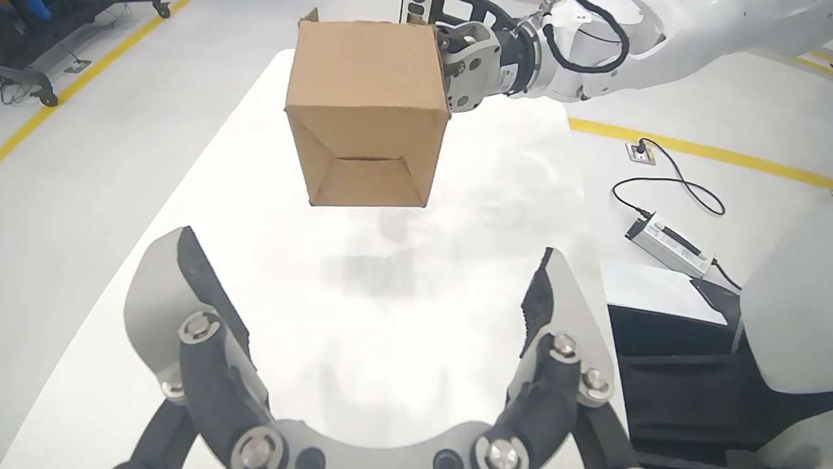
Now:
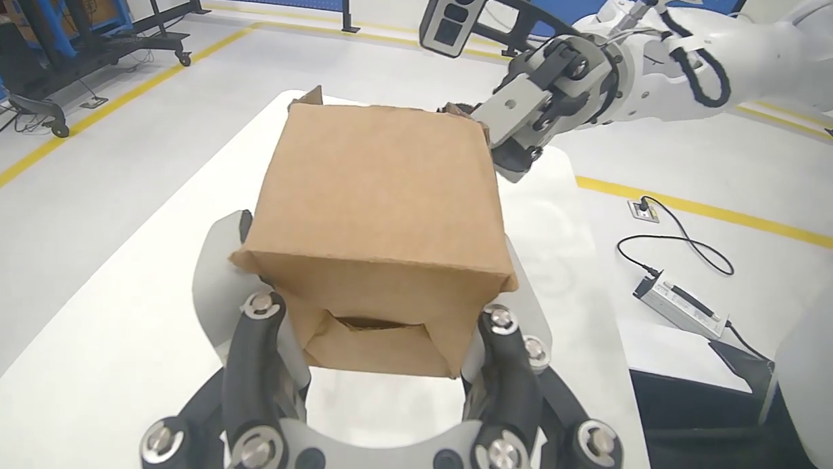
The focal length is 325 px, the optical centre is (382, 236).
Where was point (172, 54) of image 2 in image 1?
[150, 6]
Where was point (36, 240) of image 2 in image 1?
[46, 213]
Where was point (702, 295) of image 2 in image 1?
[692, 235]
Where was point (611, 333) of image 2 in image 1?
[594, 275]
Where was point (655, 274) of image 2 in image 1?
[647, 216]
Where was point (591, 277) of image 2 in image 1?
[579, 226]
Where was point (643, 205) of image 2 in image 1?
[641, 148]
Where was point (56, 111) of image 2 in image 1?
[41, 79]
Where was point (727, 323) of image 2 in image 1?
[713, 261]
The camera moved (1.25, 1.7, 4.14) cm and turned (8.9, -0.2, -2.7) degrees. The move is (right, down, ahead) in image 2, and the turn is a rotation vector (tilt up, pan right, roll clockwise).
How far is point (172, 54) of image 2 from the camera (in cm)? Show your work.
Same point in image 1: (150, 6)
Lens distortion: too large to triangulate
Depth ≈ 228.6 cm
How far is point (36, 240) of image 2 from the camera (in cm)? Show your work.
Same point in image 1: (46, 213)
Lens distortion: too large to triangulate
Depth ≈ 110.4 cm
